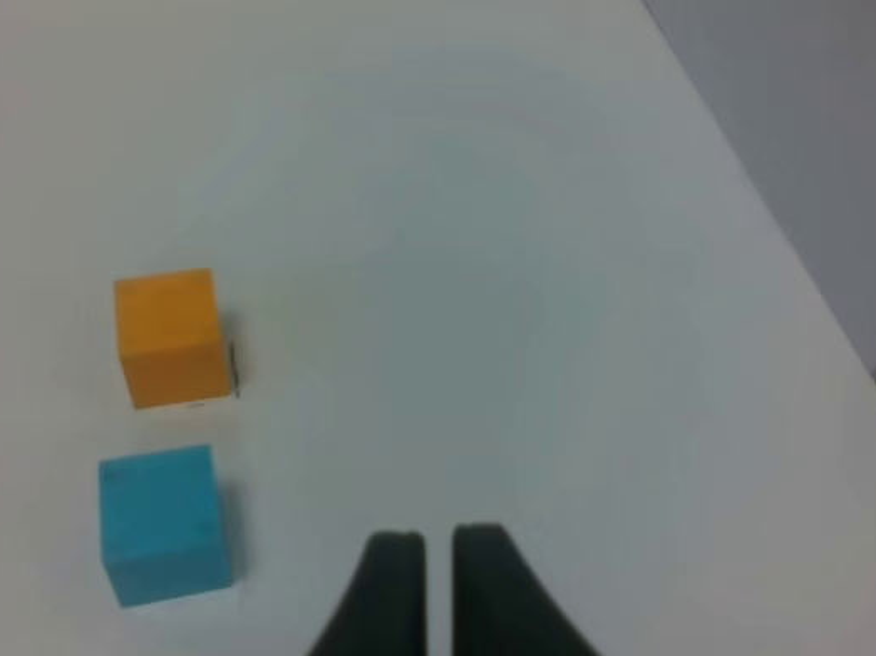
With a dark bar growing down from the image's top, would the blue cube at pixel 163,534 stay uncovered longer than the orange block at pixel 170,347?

yes

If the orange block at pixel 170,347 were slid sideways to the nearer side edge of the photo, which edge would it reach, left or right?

left

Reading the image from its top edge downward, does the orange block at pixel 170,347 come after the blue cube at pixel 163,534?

no

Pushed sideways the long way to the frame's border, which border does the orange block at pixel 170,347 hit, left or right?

right

